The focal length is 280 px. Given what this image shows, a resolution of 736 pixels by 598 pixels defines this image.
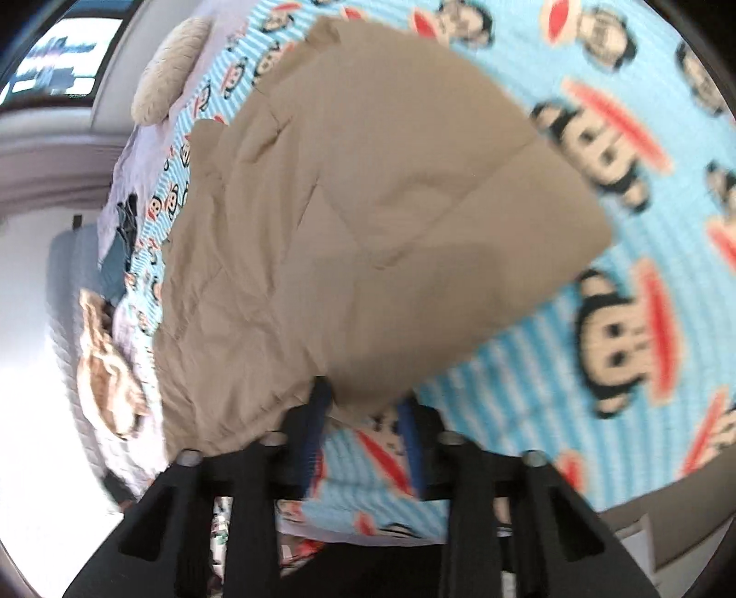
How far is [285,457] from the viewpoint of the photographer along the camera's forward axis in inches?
2.87

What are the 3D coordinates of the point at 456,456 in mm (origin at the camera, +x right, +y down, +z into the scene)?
(26, 39, 68)

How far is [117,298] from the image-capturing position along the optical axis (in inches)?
32.62

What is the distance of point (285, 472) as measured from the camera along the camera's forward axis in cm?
6.8

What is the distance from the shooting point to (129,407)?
2.336 feet

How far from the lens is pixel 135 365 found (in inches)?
30.32

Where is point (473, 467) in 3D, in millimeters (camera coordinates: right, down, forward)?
(30, 40, 62)

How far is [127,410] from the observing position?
710 millimetres

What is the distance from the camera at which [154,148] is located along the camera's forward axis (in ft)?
1.93

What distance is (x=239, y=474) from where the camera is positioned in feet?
0.20

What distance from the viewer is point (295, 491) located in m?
0.06

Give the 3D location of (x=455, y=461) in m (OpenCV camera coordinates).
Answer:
(0.026, 0.040, 0.067)
